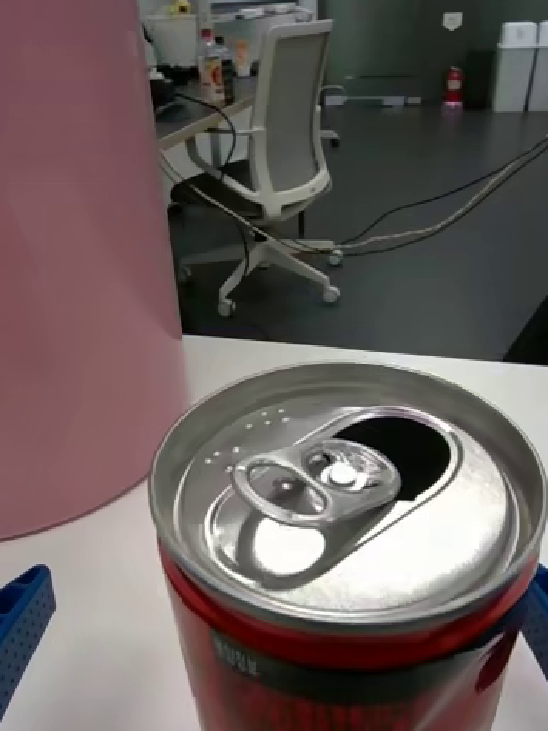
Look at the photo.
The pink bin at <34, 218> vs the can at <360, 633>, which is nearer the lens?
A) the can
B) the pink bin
A
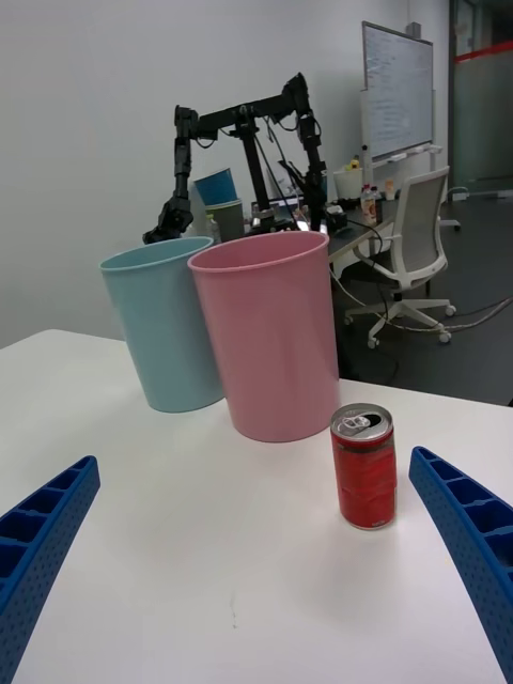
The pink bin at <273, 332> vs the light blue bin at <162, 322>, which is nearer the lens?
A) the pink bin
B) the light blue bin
A
